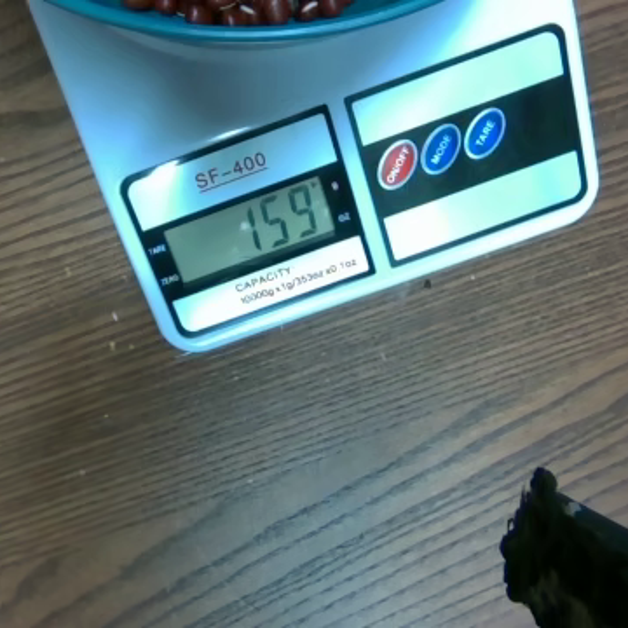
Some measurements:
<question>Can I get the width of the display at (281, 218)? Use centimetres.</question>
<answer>1.8 centimetres.</answer>
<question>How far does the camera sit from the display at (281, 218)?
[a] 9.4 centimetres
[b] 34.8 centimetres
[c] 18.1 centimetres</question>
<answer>[c]</answer>
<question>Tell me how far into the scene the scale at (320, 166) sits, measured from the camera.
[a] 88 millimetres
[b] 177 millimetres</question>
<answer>[b]</answer>
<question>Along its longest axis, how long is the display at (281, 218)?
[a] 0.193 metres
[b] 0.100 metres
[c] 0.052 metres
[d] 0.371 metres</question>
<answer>[c]</answer>
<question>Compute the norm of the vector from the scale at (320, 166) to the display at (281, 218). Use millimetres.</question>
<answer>20 millimetres.</answer>
